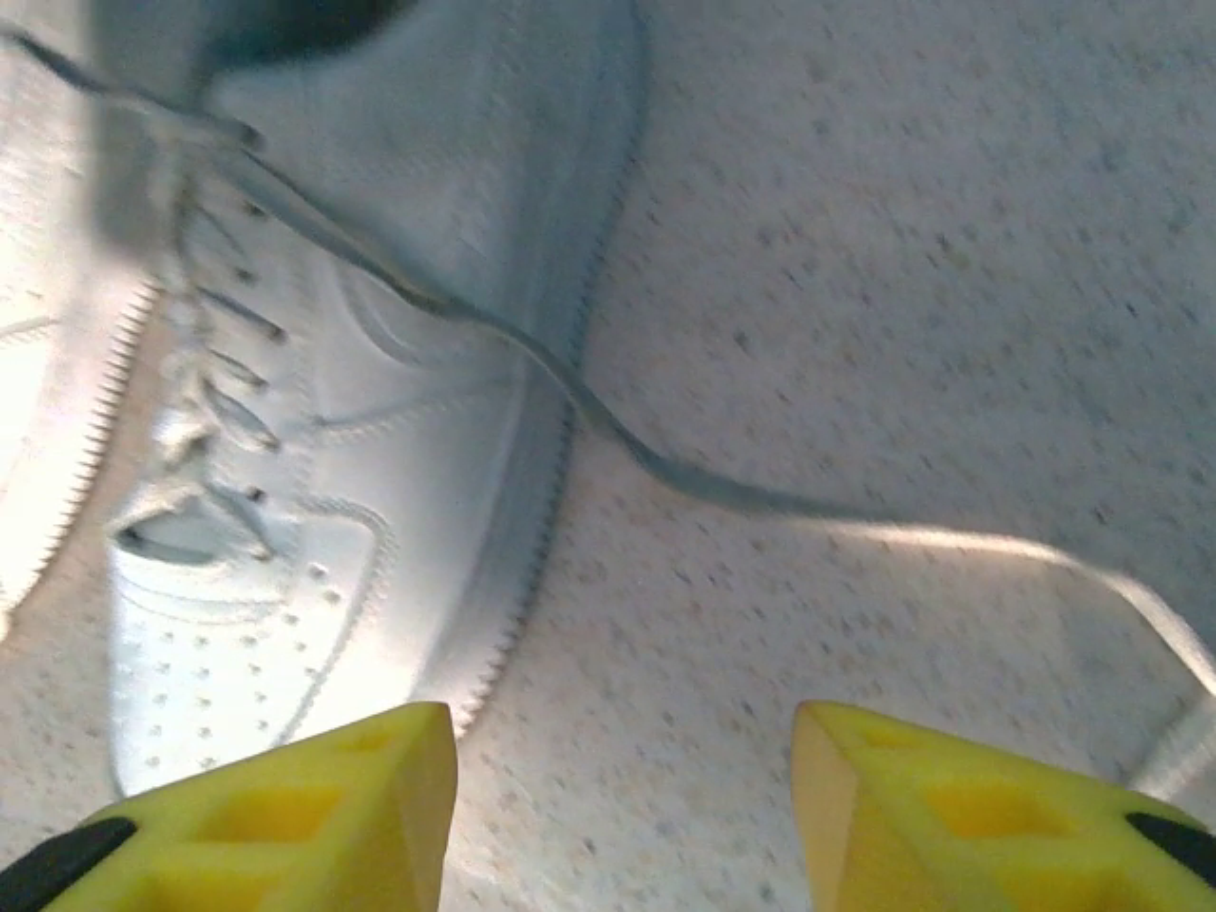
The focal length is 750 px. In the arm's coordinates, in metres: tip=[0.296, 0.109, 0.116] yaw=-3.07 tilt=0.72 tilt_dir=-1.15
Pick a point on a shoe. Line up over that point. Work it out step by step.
Shoe: at (327, 546)
Where the gripper would land: (739, 677)
Offset right in the picture ≈ -0.089 m
Offset up in the picture ≈ 0.031 m
Picture right, in the arm's axes = (cos(yaw), sin(yaw)) = (cos(-3.07), sin(-3.07)) = (-0.997, -0.072)
Picture up, in the arm's axes = (-sin(yaw), cos(yaw)) = (0.072, -0.997)
Move = offset right * picture right + offset up * picture up = -0.089 * (-0.997, -0.072) + 0.031 * (0.072, -0.997) = (0.091, -0.024) m
New position = tip + move = (0.296, 0.109) + (0.091, -0.024) = (0.387, 0.085) m
Length of the move = sqrt(0.091^2 + (-0.024)^2) = 0.094 m
Already lined up (within 0.02 m)? 0.094 >= 0.02, so no
